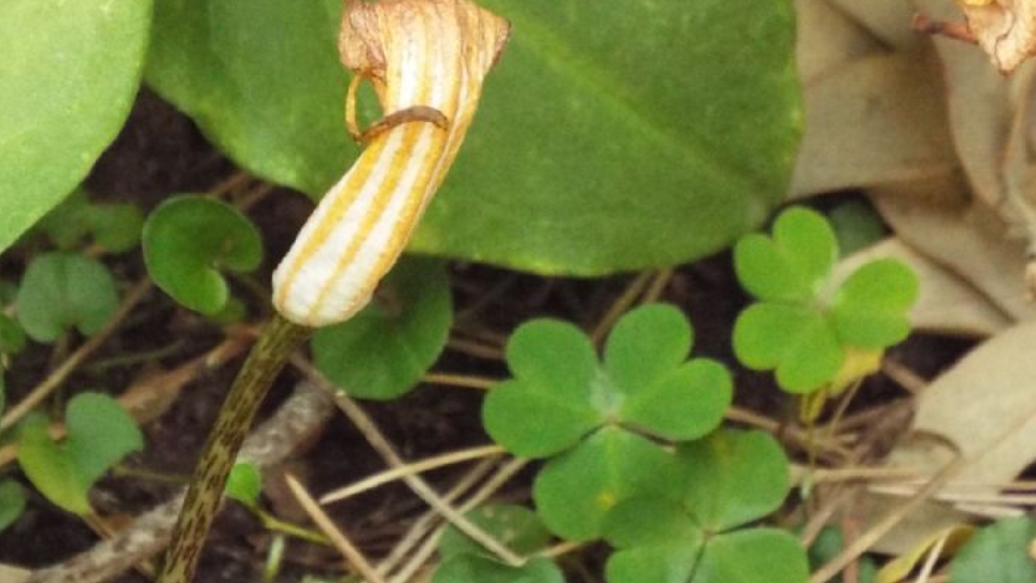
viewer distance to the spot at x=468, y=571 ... 35.7 cm
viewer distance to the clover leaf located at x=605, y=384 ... 36.7 cm
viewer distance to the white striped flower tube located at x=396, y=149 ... 27.1 cm
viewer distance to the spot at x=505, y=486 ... 37.6 cm
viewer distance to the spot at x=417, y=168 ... 27.1 cm
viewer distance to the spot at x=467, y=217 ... 35.4 cm
